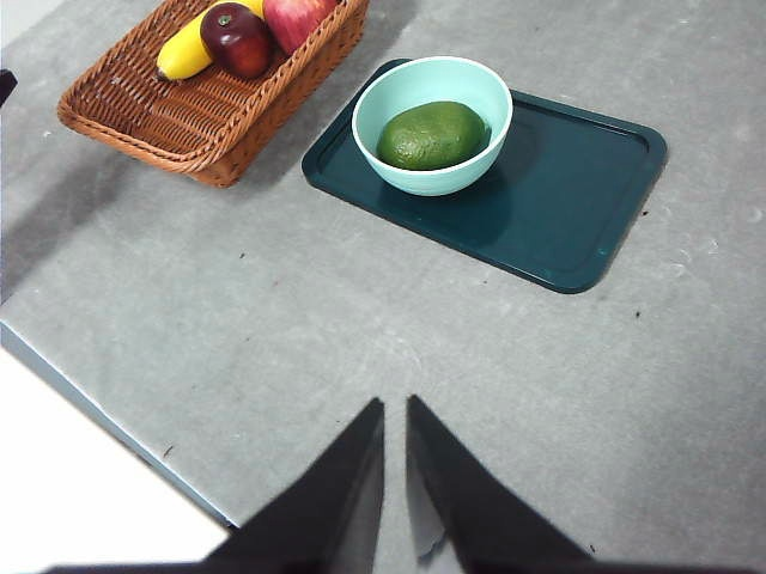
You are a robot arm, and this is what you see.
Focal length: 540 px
[request] The teal bowl @ <490, 104> — how wide is it in reality (cm)?
[reply] Roughly 11.7 centimeters
[request] How far from the dark tray @ <575, 179> is the dark olive-green avocado @ <431, 134> (cm)?
[reply] Roughly 11.9 centimeters
